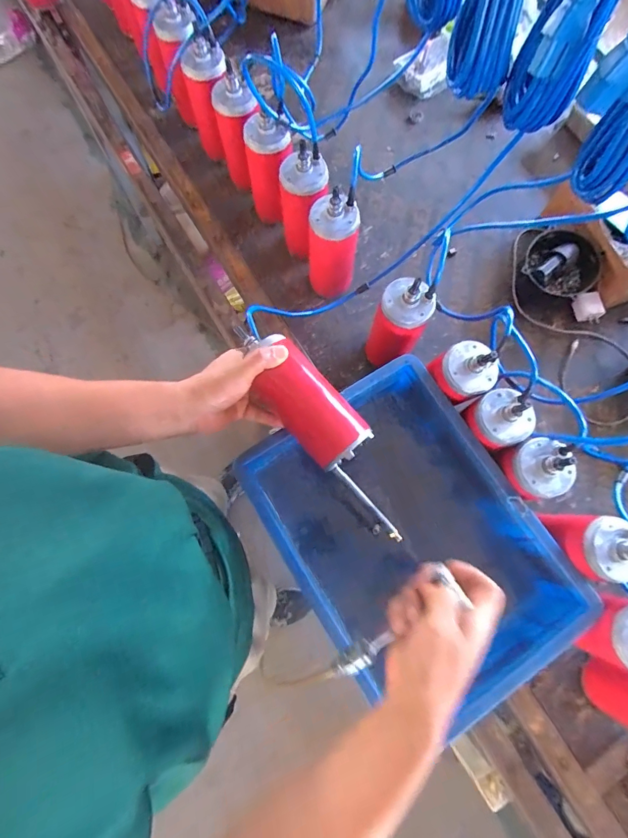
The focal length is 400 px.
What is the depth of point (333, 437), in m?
0.442
